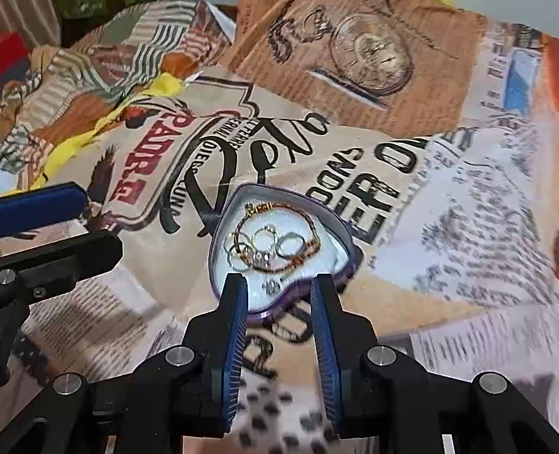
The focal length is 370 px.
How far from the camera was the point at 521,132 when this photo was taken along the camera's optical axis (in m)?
0.34

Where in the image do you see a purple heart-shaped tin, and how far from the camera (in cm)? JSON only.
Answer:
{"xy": [269, 263], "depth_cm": 25.5}

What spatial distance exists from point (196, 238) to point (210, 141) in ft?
0.31

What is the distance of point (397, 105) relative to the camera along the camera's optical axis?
1.540 ft

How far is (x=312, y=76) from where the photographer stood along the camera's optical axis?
0.46m

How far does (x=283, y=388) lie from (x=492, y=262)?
0.18 metres

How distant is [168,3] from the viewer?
875 mm

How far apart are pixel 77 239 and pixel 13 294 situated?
34mm

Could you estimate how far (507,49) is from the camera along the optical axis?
1.699 ft

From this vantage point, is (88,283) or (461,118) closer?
(88,283)

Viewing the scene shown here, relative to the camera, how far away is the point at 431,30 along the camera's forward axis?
1.713ft

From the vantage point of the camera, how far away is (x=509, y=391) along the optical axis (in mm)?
65

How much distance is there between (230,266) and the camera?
254 millimetres

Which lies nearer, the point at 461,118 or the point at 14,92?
the point at 461,118

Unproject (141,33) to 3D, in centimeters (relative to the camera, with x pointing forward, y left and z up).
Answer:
(87.0, 38.6, 53.2)

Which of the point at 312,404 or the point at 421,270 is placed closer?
the point at 312,404

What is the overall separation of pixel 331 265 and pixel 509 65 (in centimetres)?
53.7

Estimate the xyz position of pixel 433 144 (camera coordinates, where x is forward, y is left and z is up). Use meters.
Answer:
(0.326, -0.149, 0.077)

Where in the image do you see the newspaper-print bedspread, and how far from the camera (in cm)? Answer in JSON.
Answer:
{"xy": [464, 231], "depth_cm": 27.3}
